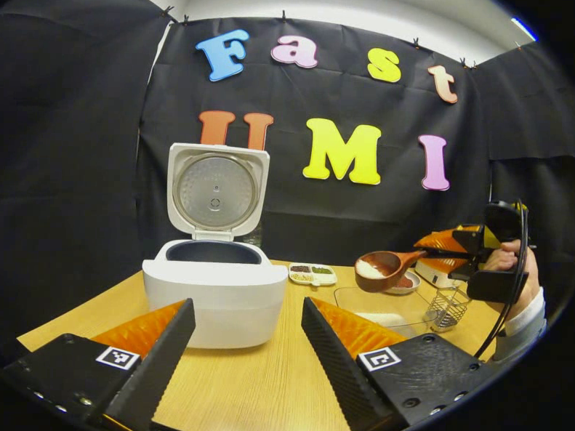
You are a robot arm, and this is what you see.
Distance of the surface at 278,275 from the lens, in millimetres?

314

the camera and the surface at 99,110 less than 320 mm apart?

No.

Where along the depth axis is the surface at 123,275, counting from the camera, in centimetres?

76.4

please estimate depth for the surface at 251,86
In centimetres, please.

84.4

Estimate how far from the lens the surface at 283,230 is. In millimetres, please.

922

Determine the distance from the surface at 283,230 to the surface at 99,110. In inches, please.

35.3

